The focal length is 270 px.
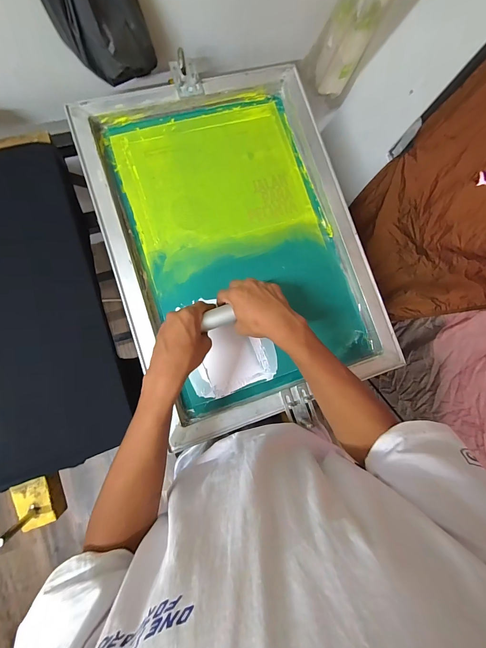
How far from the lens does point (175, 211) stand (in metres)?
0.532

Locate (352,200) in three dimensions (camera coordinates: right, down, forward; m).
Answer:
(0.347, -0.390, 0.840)

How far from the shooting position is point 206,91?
54.5 centimetres

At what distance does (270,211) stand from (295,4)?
0.488 m

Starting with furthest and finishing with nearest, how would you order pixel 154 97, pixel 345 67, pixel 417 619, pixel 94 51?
1. pixel 345 67
2. pixel 154 97
3. pixel 94 51
4. pixel 417 619

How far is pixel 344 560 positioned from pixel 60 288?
0.624 metres

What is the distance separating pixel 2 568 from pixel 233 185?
1.816 meters

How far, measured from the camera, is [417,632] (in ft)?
0.499

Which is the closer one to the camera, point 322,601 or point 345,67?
point 322,601

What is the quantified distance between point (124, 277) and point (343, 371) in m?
0.394

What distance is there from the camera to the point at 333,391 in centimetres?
34.7

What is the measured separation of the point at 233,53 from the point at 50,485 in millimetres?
997

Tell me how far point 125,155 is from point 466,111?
2.132ft

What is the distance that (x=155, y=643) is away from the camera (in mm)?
172

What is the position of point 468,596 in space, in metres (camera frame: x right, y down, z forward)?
(0.143, 0.172, 0.167)

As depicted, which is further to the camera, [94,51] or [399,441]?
[94,51]

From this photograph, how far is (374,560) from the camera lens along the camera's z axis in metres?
0.187

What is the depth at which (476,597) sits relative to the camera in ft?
0.546

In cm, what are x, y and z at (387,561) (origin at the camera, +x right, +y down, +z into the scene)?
(10.1, 16.5, 18.5)

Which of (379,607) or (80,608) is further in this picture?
(80,608)

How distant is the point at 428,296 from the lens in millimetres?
667

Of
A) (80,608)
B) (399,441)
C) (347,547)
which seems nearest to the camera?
(347,547)

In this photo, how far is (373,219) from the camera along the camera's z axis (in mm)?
782
